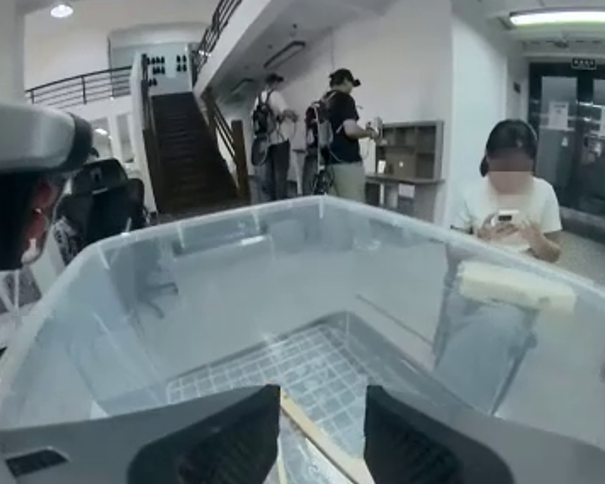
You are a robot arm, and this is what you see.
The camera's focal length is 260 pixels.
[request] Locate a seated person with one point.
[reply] <510, 201>
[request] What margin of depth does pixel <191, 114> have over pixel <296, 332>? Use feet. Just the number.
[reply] 16.7
